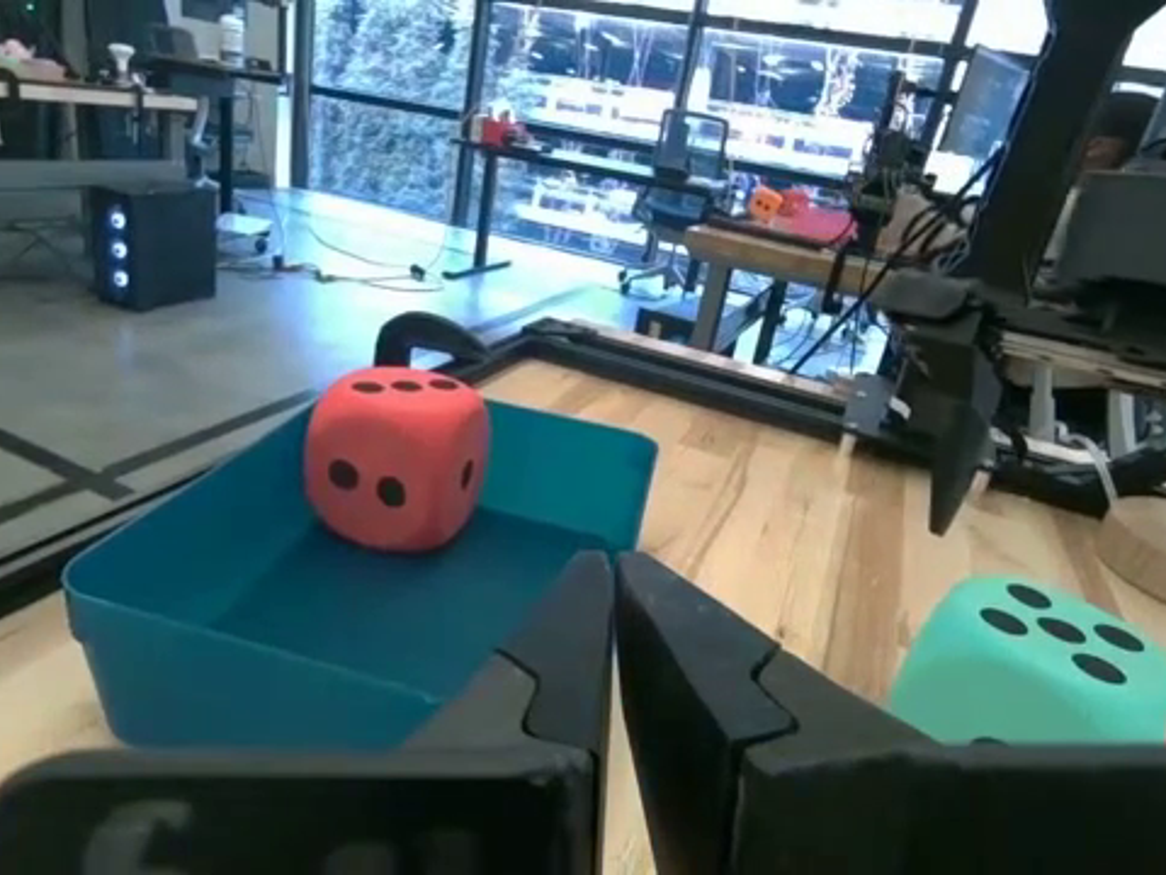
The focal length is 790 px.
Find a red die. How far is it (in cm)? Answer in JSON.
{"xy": [399, 424], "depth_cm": 39.2}
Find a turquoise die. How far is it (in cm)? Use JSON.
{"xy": [1031, 669], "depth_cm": 27.9}
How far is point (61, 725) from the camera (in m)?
0.287
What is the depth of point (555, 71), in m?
4.419
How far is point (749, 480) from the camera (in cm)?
59.0
